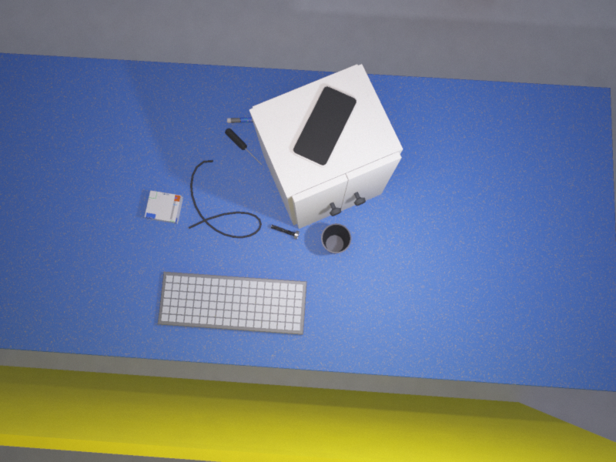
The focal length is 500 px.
measured depth of the screwdriver near (239, 142): 130 cm
the cup near (336, 238) width across: 8 cm
width across the box near (163, 207): 8 cm
